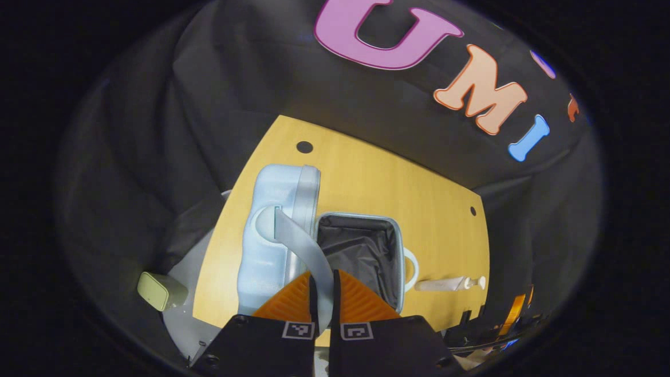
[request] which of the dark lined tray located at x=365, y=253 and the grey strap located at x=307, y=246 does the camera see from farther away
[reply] The dark lined tray, I'd say.
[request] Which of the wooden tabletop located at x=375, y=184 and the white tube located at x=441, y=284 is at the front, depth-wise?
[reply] The white tube, I think.
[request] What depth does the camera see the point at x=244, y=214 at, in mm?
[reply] Around 409 millimeters.
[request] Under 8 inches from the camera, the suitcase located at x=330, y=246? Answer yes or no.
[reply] no
